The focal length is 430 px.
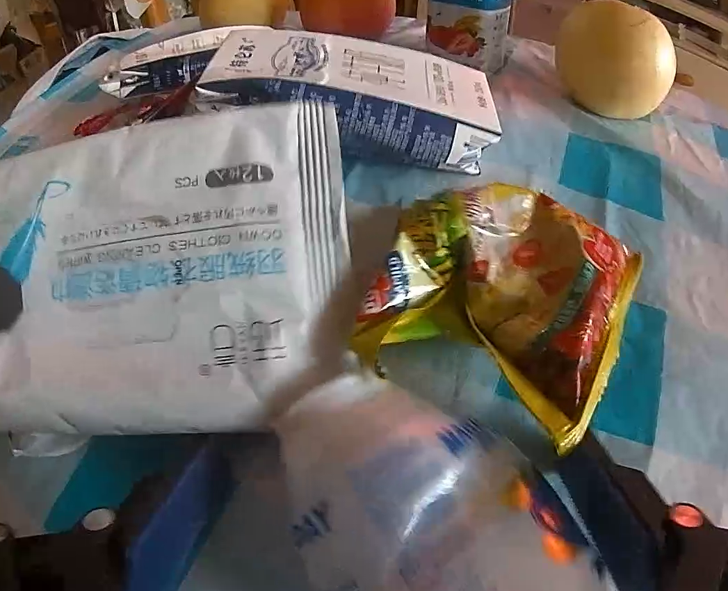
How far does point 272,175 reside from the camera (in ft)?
0.381

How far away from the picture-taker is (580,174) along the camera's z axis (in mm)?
183

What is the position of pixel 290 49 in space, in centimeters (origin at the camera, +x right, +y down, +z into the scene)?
(-3.5, -11.2, 17.0)

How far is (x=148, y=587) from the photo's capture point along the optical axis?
59 mm

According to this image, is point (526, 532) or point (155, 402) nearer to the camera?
point (526, 532)

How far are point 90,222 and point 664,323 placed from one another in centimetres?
19.8

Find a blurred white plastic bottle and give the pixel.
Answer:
(455, 552)

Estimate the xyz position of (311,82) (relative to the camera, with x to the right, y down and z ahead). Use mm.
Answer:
(-22, -85, 155)

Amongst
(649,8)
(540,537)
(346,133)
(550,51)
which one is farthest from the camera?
(649,8)

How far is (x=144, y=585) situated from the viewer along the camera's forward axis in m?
0.058

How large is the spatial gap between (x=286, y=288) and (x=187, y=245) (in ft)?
0.102

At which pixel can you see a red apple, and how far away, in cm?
(346,1), 26.4 cm

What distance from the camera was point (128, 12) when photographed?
1033 millimetres

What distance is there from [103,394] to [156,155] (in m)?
0.072

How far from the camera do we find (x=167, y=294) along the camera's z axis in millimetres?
107

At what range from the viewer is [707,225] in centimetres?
15.9

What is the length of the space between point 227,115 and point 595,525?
0.501 feet

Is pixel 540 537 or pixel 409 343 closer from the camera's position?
pixel 540 537

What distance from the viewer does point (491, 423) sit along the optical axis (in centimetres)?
11.5

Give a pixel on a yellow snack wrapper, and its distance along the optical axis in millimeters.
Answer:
(509, 287), 111 millimeters
